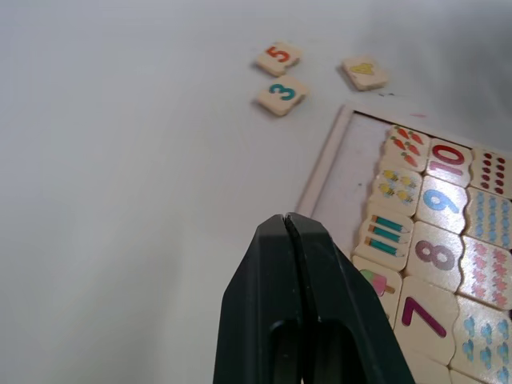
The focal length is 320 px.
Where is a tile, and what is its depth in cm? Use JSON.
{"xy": [443, 200], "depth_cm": 19.1}
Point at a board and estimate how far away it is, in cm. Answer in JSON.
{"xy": [410, 199], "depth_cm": 19.0}
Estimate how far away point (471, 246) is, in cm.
17.4
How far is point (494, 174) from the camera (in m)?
0.20
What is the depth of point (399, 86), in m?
0.26
